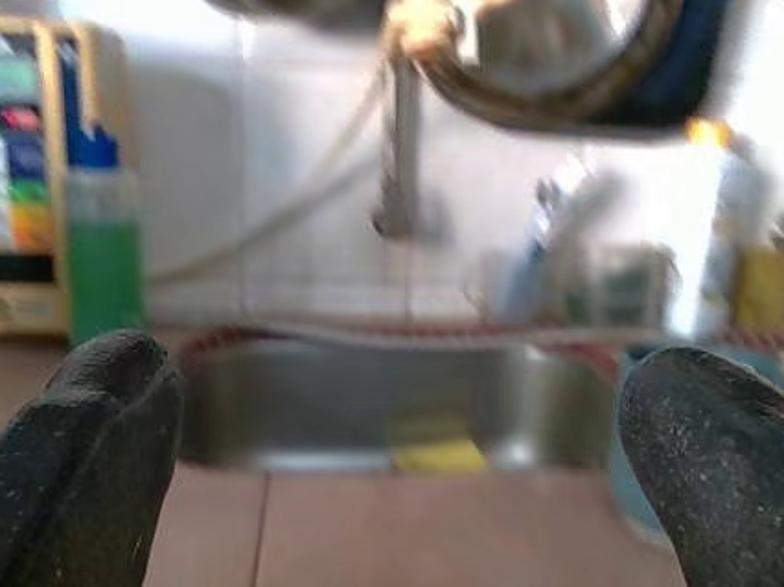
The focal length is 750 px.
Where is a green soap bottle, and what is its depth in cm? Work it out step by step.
Pixel: (102, 188)
Edges: (68, 237), (138, 234)
Span in pixels = sqrt((138 - 68)^2 + (237 - 234)^2) = 70 px
Real span ≈ 5.2 cm
Depth = focal length * real span / span in pixels = 750 * 5.2 / 70 = 55.7 cm
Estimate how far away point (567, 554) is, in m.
0.38
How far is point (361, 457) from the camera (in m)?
0.80
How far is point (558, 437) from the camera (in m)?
0.77
